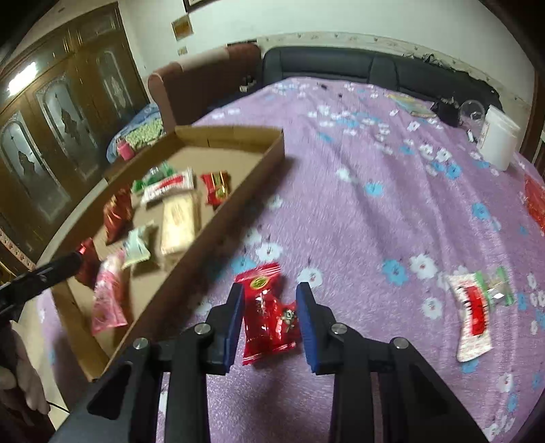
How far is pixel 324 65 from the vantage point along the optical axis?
1013mm

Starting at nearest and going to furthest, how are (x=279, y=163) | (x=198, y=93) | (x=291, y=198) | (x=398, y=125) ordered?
(x=291, y=198) < (x=279, y=163) < (x=398, y=125) < (x=198, y=93)

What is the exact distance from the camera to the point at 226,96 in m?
1.224

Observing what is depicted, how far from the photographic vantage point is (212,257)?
17.5 cm

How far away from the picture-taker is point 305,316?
3.56 inches

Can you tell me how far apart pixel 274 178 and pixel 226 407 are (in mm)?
219

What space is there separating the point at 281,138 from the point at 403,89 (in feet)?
4.201

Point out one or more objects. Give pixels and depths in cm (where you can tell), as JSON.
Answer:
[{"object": "white-and-red sachet", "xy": [473, 306]}, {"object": "red candy packet", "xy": [268, 313], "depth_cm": 12.3}, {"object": "purple floral cloth", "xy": [357, 211], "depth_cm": 18.0}, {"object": "clear green-edged packet", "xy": [499, 286]}, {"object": "white jar", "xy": [497, 139]}]

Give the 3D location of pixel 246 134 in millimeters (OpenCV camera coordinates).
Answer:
(-28, -130, 246)

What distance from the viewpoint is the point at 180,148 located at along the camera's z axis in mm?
314

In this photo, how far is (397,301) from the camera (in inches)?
5.02

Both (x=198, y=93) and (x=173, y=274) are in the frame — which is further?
(x=198, y=93)

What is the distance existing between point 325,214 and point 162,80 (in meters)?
1.255

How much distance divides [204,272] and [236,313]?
8.5 cm

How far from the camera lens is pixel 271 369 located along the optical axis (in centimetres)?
11.6

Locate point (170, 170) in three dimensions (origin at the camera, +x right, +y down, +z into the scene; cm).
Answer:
(-13.0, -8.5, 24.6)

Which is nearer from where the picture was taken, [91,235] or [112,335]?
[112,335]

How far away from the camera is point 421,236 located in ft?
0.502
